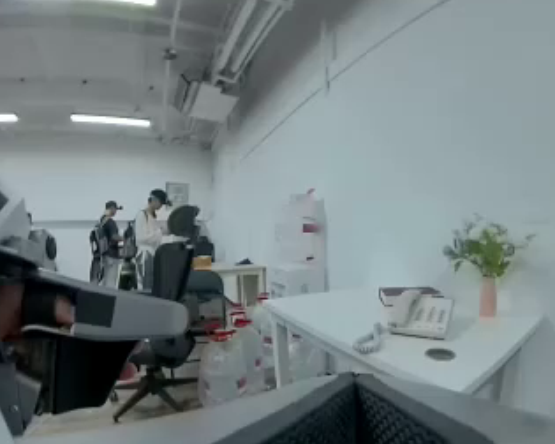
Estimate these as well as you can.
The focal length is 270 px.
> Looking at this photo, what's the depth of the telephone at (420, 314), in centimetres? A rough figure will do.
62 centimetres
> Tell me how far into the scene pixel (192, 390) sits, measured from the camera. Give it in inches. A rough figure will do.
63 inches
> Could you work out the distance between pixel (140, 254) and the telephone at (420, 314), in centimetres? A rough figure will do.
328 centimetres
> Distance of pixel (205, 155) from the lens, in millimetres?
6264 millimetres
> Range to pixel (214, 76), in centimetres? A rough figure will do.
323 centimetres
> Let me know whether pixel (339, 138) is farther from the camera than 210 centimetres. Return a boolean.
false
